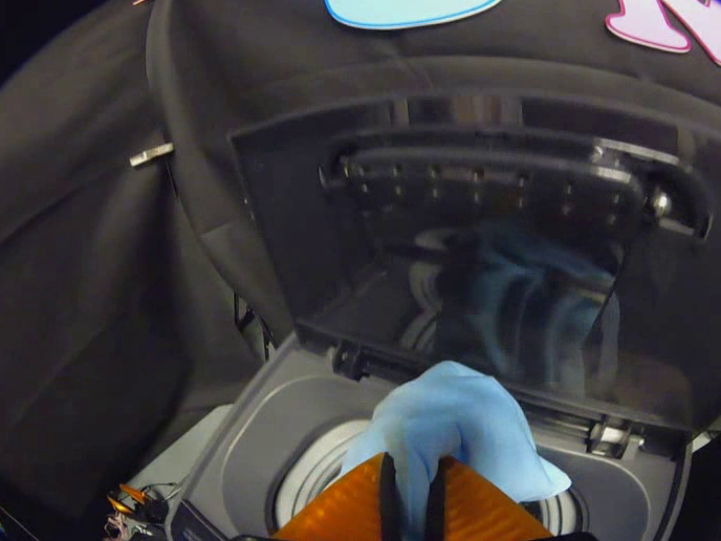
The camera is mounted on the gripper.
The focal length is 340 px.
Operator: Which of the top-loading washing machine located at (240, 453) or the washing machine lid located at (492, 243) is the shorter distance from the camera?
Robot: The washing machine lid.
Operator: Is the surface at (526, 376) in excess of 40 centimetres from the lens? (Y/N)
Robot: N.
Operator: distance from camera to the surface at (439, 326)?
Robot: Approximately 23.1 centimetres.
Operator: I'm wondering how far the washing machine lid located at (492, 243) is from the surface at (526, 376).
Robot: Approximately 12.3 centimetres.
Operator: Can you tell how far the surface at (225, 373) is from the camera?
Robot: Approximately 117.2 centimetres.
